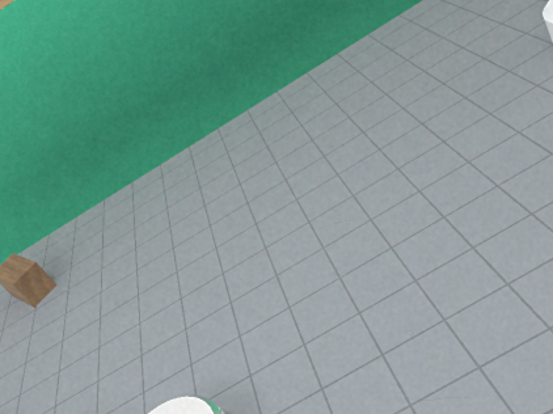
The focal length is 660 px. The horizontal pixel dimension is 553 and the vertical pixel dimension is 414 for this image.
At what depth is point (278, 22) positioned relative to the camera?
35.86 inches

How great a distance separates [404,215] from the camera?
54.5cm

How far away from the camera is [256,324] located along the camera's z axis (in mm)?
531

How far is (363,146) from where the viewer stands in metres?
0.657

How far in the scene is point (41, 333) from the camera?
2.272 feet

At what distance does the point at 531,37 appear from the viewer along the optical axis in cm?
65.7

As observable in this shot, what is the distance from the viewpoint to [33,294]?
74.3 centimetres

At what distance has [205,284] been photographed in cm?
60.9

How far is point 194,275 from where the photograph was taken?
2.067 feet
